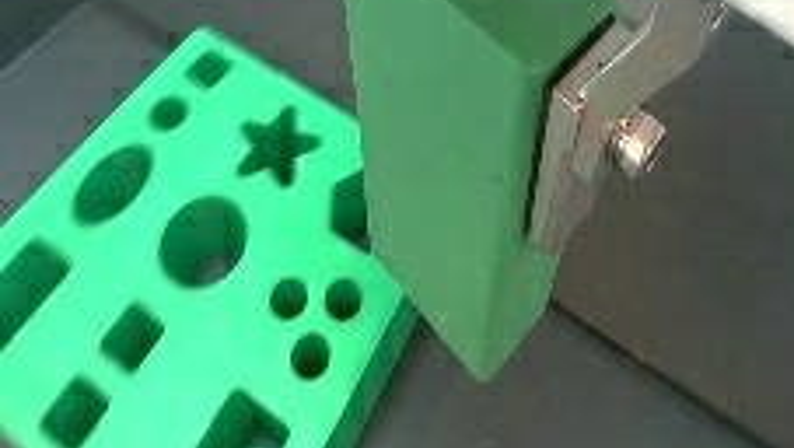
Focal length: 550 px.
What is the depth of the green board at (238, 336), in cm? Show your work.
True size ≈ 23.0 cm
Endpoints: (63, 169), (351, 445)
Apparent size = √((351 - 63)² + (445 - 169)²) = 399 px
Depth = focal length × true size / apparent size = 550 × 23.0 / 399 = 31.7 cm
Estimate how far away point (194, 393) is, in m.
0.287
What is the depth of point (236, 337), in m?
0.303
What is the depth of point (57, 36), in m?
0.477
